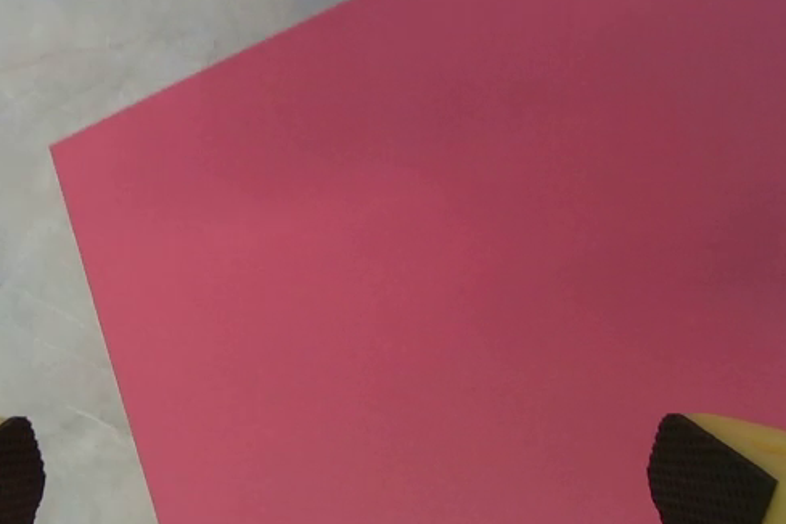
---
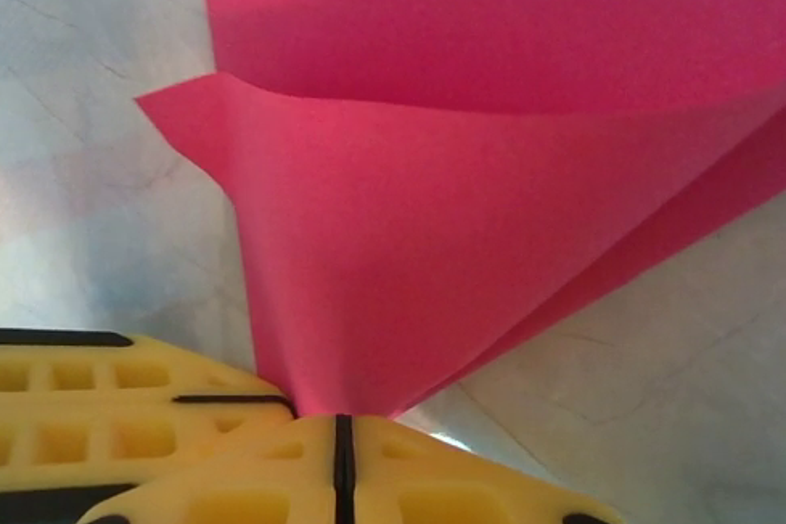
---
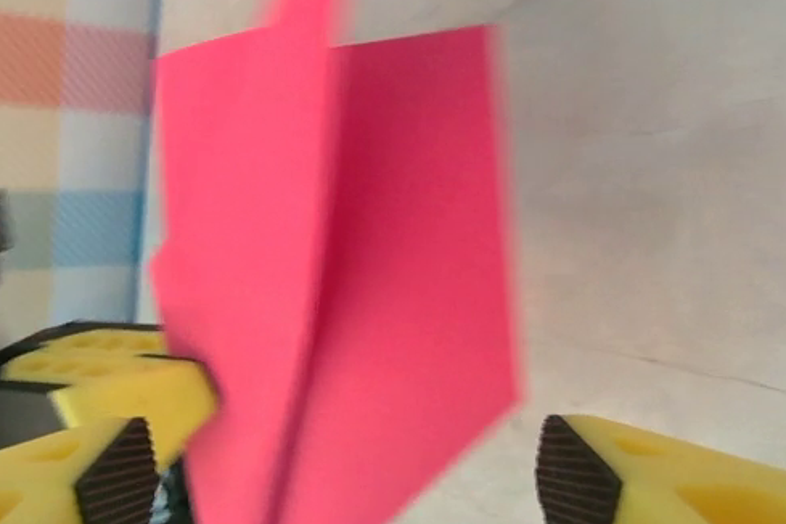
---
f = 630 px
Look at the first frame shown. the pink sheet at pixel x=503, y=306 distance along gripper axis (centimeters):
3.9
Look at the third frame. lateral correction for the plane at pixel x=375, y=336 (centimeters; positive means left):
-0.8
